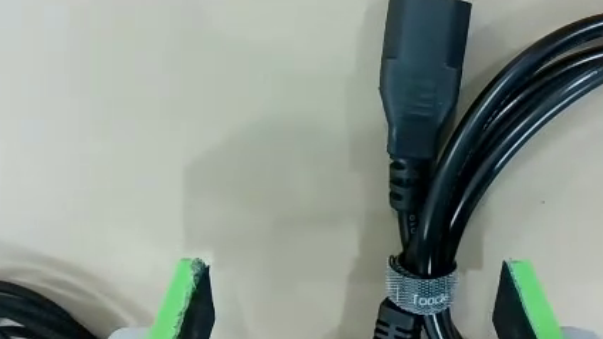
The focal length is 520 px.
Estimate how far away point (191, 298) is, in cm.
12.7
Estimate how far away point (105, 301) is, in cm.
16.6
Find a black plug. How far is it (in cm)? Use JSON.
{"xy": [427, 27], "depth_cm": 13.1}
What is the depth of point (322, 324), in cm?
16.6
